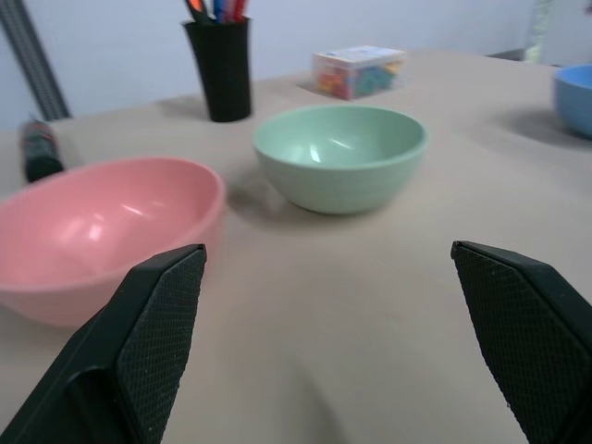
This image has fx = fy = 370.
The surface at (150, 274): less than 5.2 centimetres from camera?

no

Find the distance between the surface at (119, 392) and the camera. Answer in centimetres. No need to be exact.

6 centimetres.

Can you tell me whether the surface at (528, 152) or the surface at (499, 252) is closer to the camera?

The surface at (499, 252), by the look of it.

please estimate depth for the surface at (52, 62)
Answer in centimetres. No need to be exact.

The depth is 67 centimetres.

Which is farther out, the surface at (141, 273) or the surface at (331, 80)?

It would be the surface at (331, 80).

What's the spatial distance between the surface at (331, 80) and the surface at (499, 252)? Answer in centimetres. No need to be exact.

Roughly 55 centimetres.

